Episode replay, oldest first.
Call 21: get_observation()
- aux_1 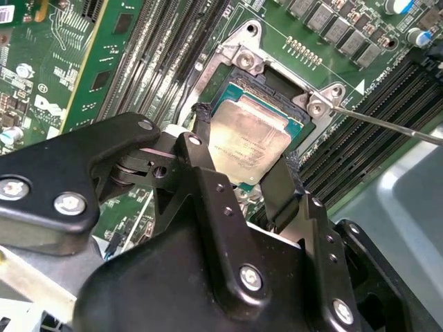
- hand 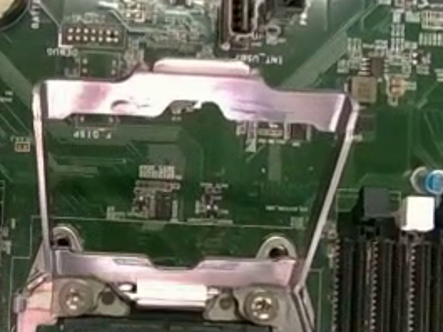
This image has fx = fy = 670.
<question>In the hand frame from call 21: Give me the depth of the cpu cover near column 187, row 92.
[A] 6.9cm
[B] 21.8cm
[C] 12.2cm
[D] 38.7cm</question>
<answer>C</answer>
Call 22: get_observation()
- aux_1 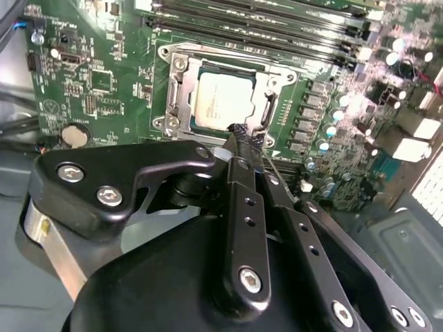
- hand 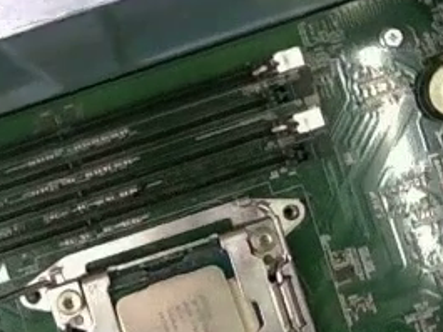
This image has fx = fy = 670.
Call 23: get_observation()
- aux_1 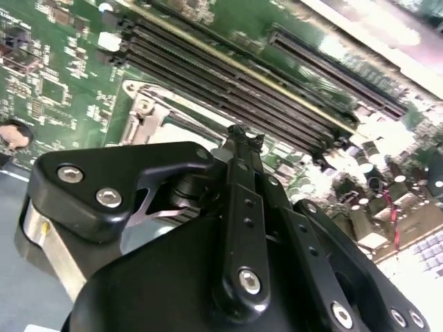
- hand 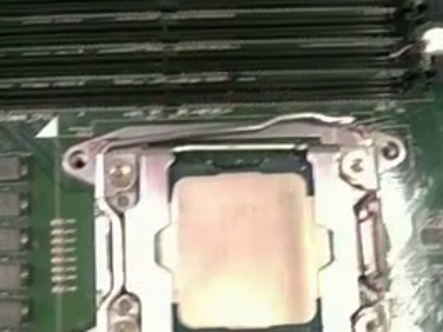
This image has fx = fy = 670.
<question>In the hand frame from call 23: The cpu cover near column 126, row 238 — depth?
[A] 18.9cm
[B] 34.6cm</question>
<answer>A</answer>
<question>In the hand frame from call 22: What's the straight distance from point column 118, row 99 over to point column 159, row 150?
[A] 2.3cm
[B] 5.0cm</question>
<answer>A</answer>
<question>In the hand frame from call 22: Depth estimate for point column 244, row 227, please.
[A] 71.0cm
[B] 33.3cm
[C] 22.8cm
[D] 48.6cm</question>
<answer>C</answer>
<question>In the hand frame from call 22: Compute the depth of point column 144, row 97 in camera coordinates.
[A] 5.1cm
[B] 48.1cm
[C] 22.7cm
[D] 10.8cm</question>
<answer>C</answer>
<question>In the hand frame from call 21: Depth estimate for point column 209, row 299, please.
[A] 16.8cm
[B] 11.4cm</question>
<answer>A</answer>
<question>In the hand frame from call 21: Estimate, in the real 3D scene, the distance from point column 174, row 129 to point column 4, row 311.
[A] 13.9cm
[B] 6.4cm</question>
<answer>B</answer>
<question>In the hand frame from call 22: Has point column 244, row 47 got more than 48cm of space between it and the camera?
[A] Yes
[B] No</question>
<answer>B</answer>
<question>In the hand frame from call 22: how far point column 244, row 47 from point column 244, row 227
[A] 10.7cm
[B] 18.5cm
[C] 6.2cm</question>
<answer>C</answer>
